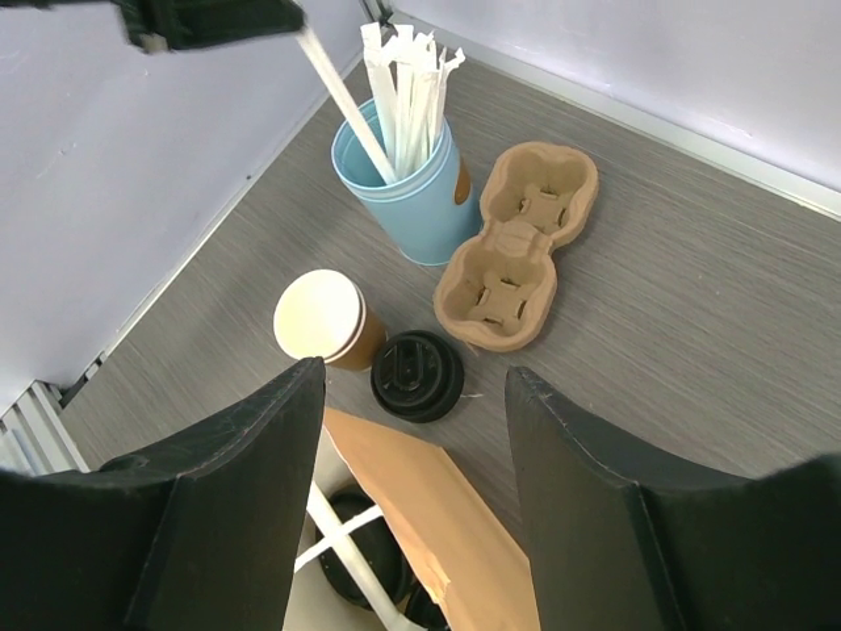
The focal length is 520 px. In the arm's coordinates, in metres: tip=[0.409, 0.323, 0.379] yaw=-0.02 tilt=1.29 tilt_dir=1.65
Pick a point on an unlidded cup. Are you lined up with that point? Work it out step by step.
Unlidded cup: pixel (325, 321)
Where the gripper would land if lowered vertically: (541, 484)
Offset right in the picture ≈ -0.172 m
Offset up in the picture ≈ 0.136 m
Picture right, in the arm's axes = (cos(yaw), sin(yaw)) = (cos(-0.02), sin(-0.02)) = (1.000, -0.020)
Picture up, in the arm's axes = (-sin(yaw), cos(yaw)) = (0.020, 1.000)
Move = offset right × picture right + offset up × picture up = -0.172 × (1.000, -0.020) + 0.136 × (0.020, 1.000) = (-0.169, 0.139) m
Goal = tip + move = (0.409, 0.323) + (-0.169, 0.139) = (0.240, 0.462) m
Distance to move = √((-0.169)² + 0.139²) = 0.219 m
Lined up (within 0.02 m)? 0.219 ≥ 0.02, so no
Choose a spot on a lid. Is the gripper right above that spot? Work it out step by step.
Lid: pixel (418, 371)
Where the gripper would land if lowered vertically: (541, 484)
Offset right in the picture ≈ -0.103 m
Offset up in the picture ≈ 0.102 m
Picture right, in the arm's axes = (cos(yaw), sin(yaw)) = (cos(-0.02), sin(-0.02)) = (1.000, -0.020)
Picture up, in the arm's axes = (-sin(yaw), cos(yaw)) = (0.020, 1.000)
Move = offset right × picture right + offset up × picture up = -0.103 × (1.000, -0.020) + 0.102 × (0.020, 1.000) = (-0.101, 0.104) m
Goal = tip + move = (0.409, 0.323) + (-0.101, 0.104) = (0.308, 0.427) m
Distance to move = √((-0.101)² + 0.104²) = 0.145 m
Lined up (within 0.02 m)? 0.145 ≥ 0.02, so no
